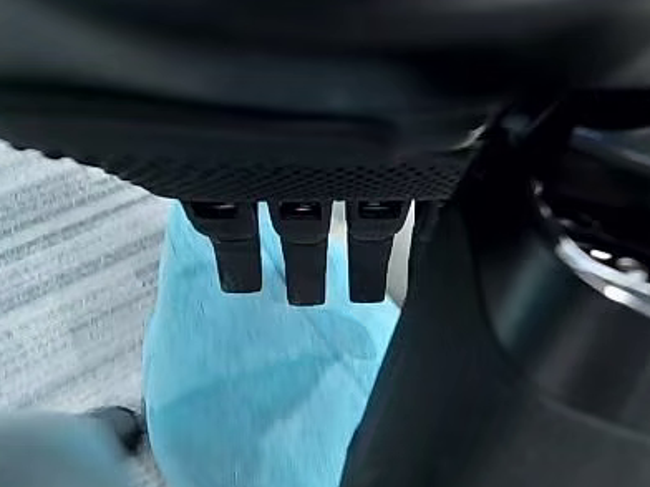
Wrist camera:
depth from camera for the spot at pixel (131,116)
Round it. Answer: 6 cm
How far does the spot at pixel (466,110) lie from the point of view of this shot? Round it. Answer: 6 cm
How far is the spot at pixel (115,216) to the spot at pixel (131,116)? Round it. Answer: 64 cm
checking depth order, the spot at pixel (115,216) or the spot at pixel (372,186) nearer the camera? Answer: the spot at pixel (372,186)
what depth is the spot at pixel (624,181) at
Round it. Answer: 6 cm
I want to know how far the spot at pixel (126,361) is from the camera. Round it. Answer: 62 cm
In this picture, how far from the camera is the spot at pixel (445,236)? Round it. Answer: 7 cm
